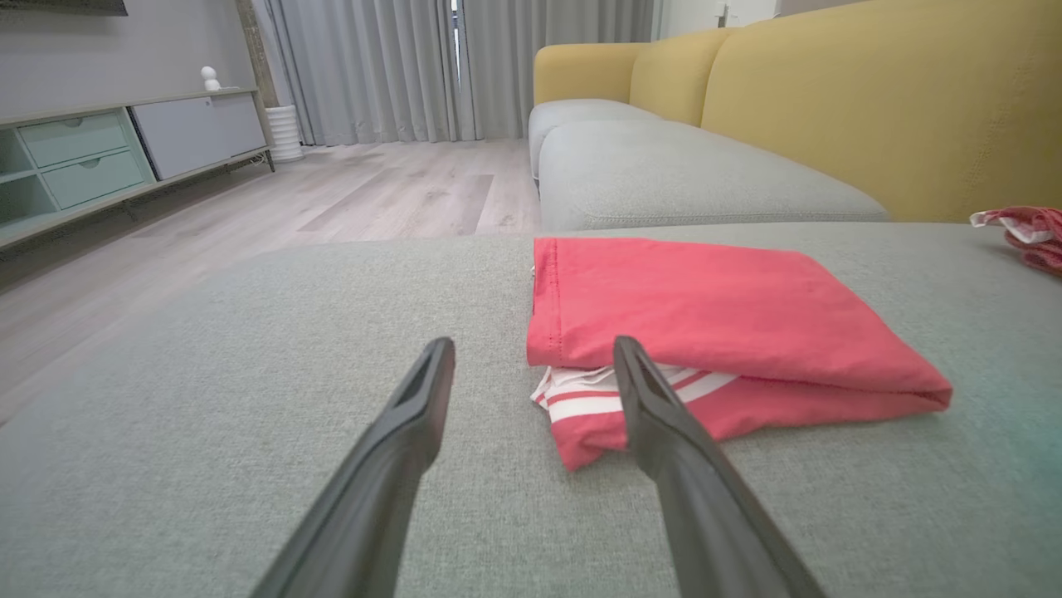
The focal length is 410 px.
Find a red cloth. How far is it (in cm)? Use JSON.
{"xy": [735, 310], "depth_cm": 22.2}
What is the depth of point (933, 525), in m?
0.161
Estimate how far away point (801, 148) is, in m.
0.930
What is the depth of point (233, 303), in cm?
33.8
